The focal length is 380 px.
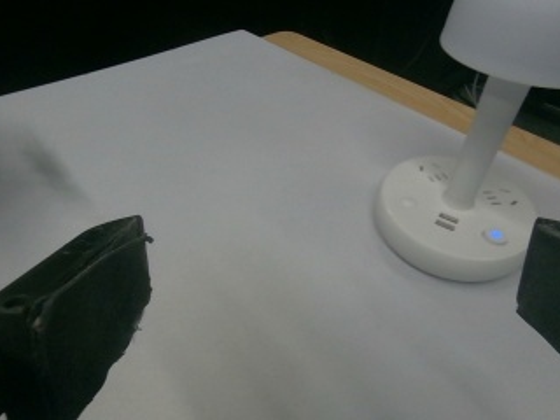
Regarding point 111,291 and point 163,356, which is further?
point 163,356

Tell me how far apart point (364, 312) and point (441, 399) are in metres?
0.07

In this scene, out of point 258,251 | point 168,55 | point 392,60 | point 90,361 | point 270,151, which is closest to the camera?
point 90,361

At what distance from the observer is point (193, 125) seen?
1.328 ft

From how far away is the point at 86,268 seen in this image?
6.6cm

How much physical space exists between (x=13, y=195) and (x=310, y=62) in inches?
14.98

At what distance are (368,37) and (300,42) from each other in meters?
1.26

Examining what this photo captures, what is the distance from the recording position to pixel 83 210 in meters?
0.31

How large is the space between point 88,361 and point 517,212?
0.961ft

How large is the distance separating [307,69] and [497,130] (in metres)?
0.32

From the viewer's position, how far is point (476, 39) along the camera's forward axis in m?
0.18

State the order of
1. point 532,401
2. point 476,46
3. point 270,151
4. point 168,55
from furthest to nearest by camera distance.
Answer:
point 168,55, point 270,151, point 532,401, point 476,46

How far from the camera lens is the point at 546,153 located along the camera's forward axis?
0.41 meters

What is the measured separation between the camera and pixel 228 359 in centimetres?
22.6

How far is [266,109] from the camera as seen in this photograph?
0.43 m

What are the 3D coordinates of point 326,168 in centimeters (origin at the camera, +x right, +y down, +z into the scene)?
(4.4, -3.9, 35.5)

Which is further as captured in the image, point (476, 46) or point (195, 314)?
point (195, 314)

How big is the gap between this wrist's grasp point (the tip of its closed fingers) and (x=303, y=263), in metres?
0.17

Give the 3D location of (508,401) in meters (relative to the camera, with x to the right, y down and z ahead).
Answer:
(0.129, 0.108, 0.208)

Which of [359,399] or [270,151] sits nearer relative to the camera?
[359,399]

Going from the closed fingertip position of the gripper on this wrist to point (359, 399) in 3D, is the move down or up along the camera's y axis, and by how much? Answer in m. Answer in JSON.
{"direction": "down", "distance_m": 0.097}

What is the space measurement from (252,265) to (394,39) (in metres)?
1.70

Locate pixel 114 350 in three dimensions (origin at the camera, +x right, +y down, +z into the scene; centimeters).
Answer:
(-3.2, 2.7, 7.4)

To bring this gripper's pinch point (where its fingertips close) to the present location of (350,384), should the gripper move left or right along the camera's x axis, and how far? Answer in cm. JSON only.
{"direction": "right", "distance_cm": 2.8}

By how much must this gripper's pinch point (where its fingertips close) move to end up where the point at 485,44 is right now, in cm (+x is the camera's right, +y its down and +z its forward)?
(8.7, -8.9, 6.8)

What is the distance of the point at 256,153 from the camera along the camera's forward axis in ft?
1.22

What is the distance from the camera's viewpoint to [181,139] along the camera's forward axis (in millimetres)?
385
